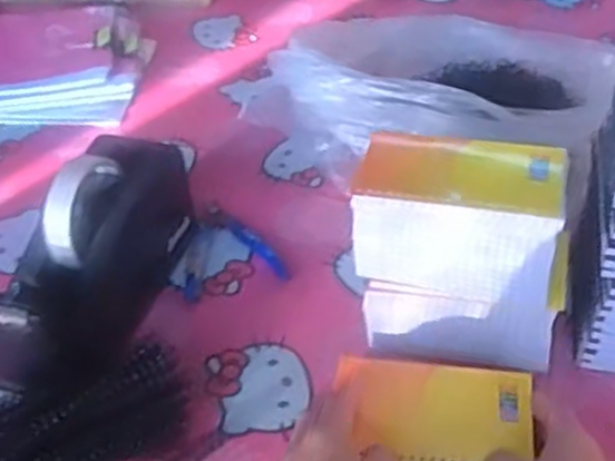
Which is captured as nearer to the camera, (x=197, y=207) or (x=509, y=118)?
(x=509, y=118)

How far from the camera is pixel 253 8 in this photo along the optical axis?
106.4 cm

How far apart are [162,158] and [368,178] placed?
0.615 ft

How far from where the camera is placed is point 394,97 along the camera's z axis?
27.22 inches

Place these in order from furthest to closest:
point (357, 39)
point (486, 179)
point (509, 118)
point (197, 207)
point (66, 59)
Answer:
point (66, 59), point (357, 39), point (197, 207), point (509, 118), point (486, 179)

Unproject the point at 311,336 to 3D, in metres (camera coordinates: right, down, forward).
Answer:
(0.003, 0.082, 0.642)

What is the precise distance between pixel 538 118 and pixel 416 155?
0.507 feet

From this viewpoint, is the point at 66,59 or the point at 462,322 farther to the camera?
the point at 66,59

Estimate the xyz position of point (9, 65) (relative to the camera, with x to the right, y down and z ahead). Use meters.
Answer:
(-0.339, -0.189, 0.964)

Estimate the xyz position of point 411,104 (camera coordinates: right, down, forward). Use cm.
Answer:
(8.6, -10.5, 68.7)

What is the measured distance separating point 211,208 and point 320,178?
10.9 cm

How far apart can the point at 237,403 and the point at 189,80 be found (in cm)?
44.6

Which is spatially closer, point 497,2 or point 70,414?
point 70,414

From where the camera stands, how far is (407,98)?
0.687 metres

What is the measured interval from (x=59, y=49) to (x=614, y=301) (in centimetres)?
69.4

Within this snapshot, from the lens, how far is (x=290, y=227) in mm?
738

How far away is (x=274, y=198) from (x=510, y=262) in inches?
11.52

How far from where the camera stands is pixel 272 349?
0.634 meters

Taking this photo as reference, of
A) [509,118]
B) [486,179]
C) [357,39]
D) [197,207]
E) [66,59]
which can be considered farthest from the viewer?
[66,59]

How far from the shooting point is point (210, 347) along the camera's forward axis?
63.5 centimetres

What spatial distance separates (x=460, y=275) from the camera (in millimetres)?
555

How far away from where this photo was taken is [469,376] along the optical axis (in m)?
0.569

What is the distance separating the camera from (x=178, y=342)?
63.7cm
